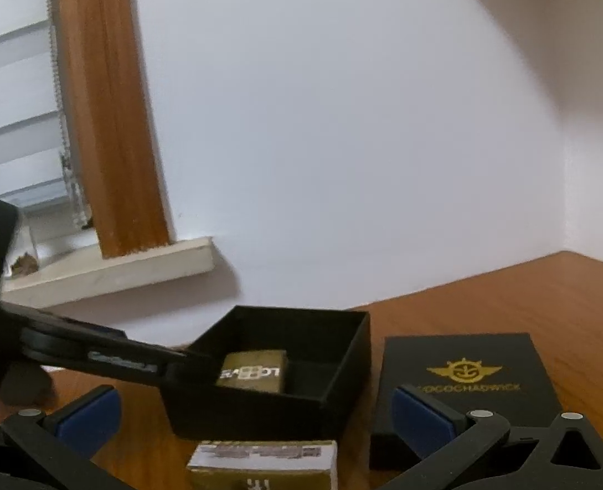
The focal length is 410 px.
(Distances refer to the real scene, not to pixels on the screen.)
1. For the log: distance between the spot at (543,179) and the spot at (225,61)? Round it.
0.48 metres
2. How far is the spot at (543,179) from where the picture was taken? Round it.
0.55 metres
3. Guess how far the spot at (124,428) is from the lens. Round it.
0.29 metres
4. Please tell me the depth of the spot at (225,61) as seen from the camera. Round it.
0.39 metres
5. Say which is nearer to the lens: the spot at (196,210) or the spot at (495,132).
the spot at (196,210)
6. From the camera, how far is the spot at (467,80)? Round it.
0.48 metres
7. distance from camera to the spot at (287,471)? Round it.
0.18 metres
